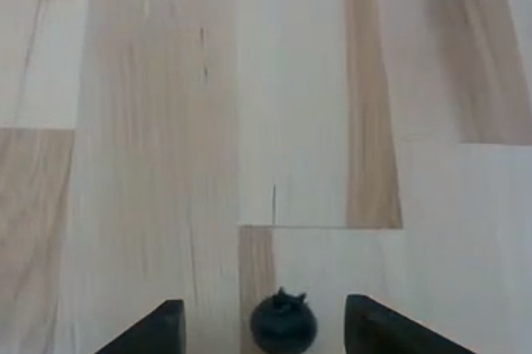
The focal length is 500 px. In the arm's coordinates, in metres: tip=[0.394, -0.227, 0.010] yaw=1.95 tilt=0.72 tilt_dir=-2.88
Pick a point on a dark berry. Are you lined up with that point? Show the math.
Dark berry: at (282, 325)
Spot straight below the gripper: (258, 324)
Gap right in the picture ≈ 0.005 m
Gap up in the picture ≈ -0.001 m
Picture right, in the arm's axes = (cos(yaw), sin(yaw)) = (cos(1.95), sin(1.95)) = (-0.370, 0.929)
Picture up, in the arm's axes = (-sin(yaw), cos(yaw)) = (-0.929, -0.370)
Move = gap right × picture right + gap up × picture up = 0.005 × (-0.370, 0.929) + (-0.001) × (-0.929, -0.370) = (-0.001, 0.005) m
Target = tip + move = (0.394, -0.227) + (-0.001, 0.005) = (0.393, -0.222) m
Length of the move = √((-0.001)² + 0.005²) = 0.005 m
Lined up (within 0.02 m)? 0.005 < 0.02, so yes
